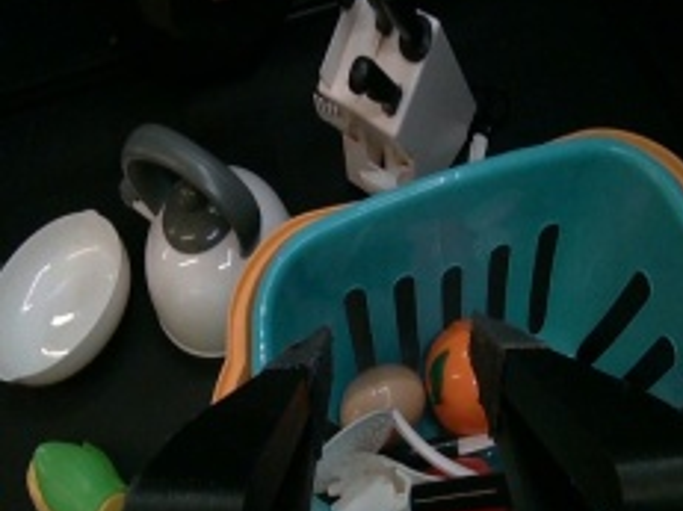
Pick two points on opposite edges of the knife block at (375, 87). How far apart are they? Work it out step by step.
True size ≈ 10.4 cm
Edge pixels: (321, 112), (453, 53)
Size in pixels = √((453 − 321)² + (112 − 53)²) = 145 px
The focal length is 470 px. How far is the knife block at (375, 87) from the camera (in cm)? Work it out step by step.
Distance from the camera = focal length × true size / size in pixels = 470 × 10.4 / 145 = 33.7 cm
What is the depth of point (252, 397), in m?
0.099
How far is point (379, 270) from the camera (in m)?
0.268
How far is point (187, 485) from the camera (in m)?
0.073
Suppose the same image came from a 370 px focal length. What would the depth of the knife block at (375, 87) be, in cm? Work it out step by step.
Distance from the camera = focal length × true size / size in pixels = 370 × 10.4 / 145 = 26.5 cm
